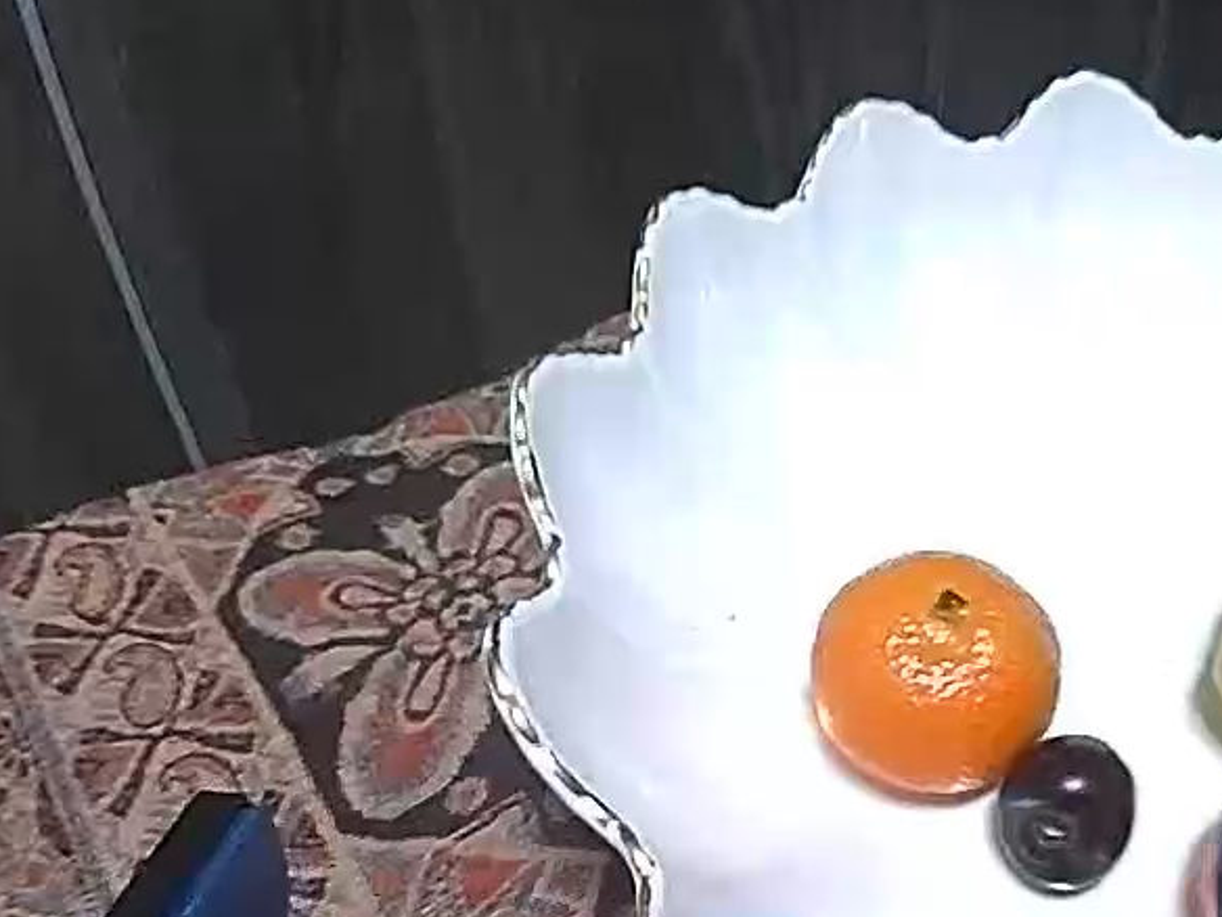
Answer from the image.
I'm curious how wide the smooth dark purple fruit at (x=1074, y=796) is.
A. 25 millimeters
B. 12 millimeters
A. 25 millimeters
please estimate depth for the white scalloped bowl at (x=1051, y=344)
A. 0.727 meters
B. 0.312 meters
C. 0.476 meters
B. 0.312 meters
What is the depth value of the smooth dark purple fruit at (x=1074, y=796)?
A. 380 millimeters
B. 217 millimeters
B. 217 millimeters
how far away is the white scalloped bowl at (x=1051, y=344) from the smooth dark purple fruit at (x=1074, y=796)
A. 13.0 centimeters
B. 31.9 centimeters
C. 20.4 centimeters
A. 13.0 centimeters
